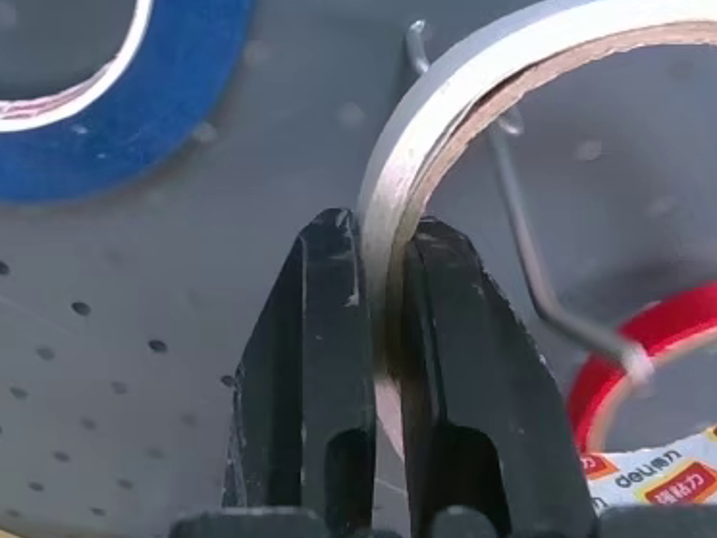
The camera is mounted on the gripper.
Q1. Could you work out the distance between the point at (548, 531) and the cream-white tape roll at (633, 22)?
A1. Somewhere around 6.8 cm.

Q2. Hey, which is nearer the camera, the cream-white tape roll at (633, 22) or the point at (172, 490)?
A2. The cream-white tape roll at (633, 22) is nearer.

Q3. Checking: how far is the point at (45, 537) from my camera right now?
A3. That's 29.9 cm.

Q4. Which is farther from the spot the photo was taken from, the point at (498, 91) or the point at (47, 64)?
A4. It would be the point at (47, 64).

Q5. Of the two, the point at (185, 348) and the point at (548, 531), which is closest to the camera?
A5. That's the point at (548, 531).

